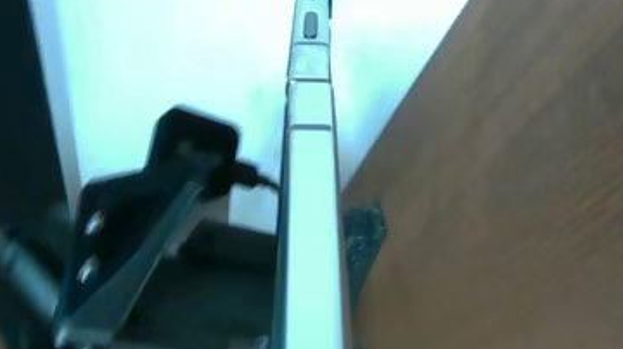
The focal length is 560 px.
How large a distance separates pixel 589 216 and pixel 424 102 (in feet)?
0.843

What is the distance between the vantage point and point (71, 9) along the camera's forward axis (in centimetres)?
48.4

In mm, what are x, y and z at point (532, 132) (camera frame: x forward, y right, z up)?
(434, 172, 33)

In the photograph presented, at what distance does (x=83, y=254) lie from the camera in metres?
0.227

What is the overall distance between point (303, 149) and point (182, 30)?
0.458m

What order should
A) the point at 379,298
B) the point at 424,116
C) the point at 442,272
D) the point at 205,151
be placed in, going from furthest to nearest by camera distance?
the point at 379,298 > the point at 424,116 > the point at 442,272 > the point at 205,151

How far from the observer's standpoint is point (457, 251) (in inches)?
20.97

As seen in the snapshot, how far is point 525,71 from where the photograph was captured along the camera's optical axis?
444 mm

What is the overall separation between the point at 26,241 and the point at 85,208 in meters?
0.106

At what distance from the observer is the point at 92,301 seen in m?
0.208

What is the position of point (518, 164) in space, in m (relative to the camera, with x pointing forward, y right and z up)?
(0.450, 0.167, 0.008)

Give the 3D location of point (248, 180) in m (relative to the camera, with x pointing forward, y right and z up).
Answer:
(0.328, -0.036, -0.003)

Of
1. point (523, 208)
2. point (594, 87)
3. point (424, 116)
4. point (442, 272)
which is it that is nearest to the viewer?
point (594, 87)

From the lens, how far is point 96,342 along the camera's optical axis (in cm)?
21.6

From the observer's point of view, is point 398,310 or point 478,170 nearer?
point 478,170

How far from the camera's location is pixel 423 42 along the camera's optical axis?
0.570 meters

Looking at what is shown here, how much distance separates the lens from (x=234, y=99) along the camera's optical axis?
618mm

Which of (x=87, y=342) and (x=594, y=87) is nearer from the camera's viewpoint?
(x=87, y=342)

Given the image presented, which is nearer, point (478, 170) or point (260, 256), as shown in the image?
point (260, 256)

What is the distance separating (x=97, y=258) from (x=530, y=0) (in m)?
0.376

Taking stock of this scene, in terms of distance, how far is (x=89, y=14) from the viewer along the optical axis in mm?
490

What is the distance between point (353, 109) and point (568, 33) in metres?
0.296

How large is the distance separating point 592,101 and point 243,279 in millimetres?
266
